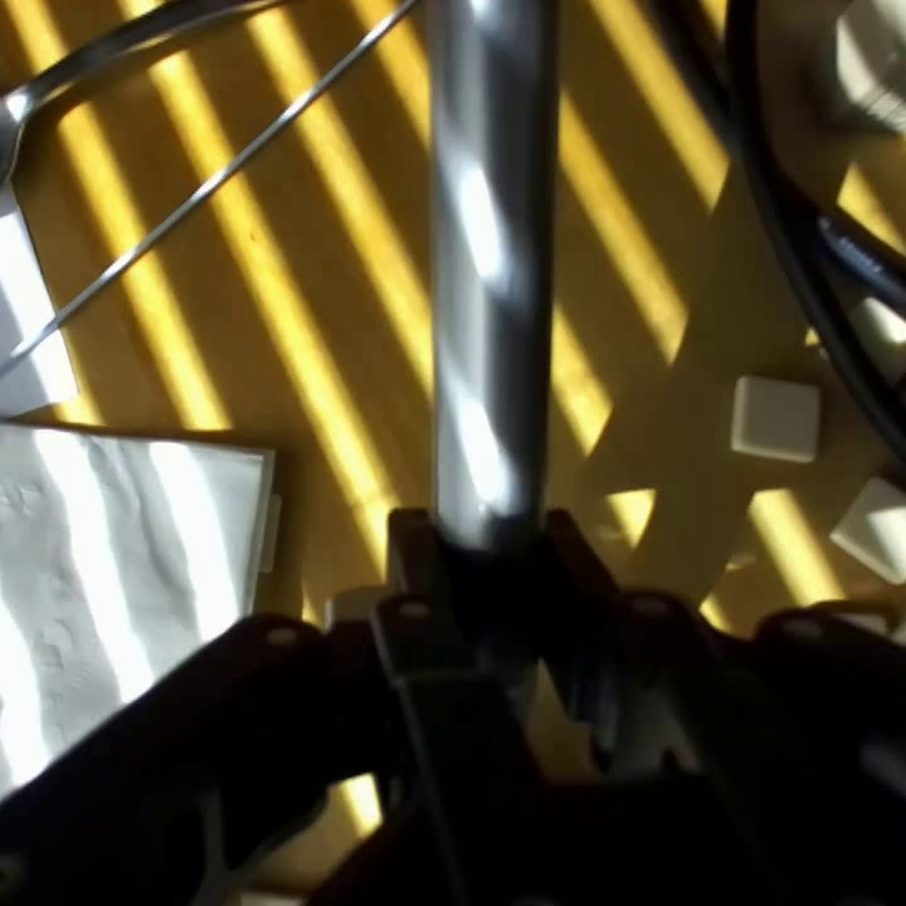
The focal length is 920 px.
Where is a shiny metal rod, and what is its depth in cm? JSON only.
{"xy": [493, 35], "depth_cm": 11.8}
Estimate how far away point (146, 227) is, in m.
0.235
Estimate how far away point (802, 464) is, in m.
0.218
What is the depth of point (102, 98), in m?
0.242
